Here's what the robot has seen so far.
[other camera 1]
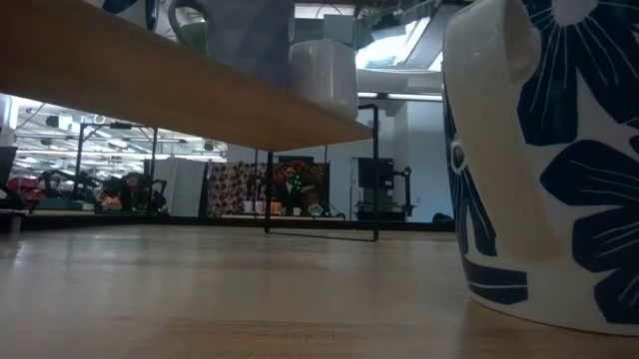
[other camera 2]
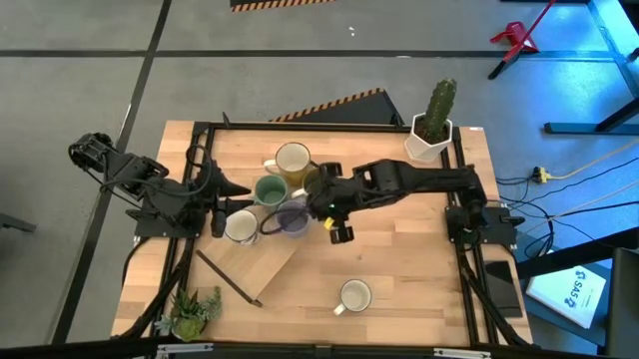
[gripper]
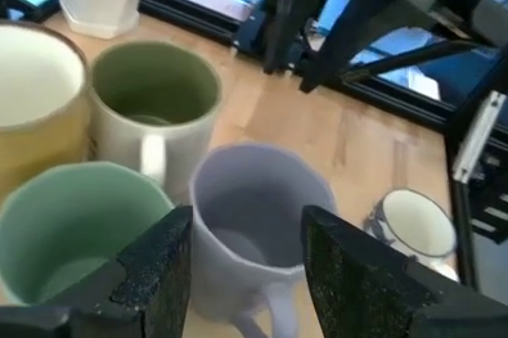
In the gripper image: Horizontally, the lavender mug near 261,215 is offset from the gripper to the right.
